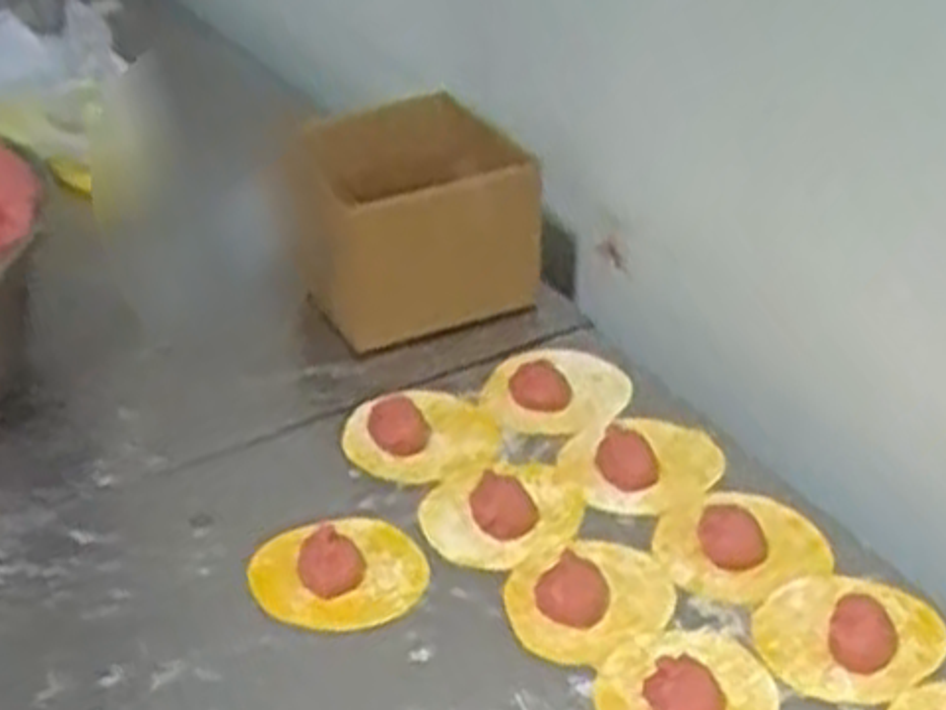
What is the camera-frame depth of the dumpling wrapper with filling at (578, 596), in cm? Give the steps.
Edges: (502, 603), (676, 603)
True size across the view ≈ 8.7 cm
Size in pixels = 676 - 502 = 174 px
Focal length ≈ 1490 px
Distance from the camera = focal length × true size / size in pixels = 1490 × 8.7 / 174 = 74.5 cm
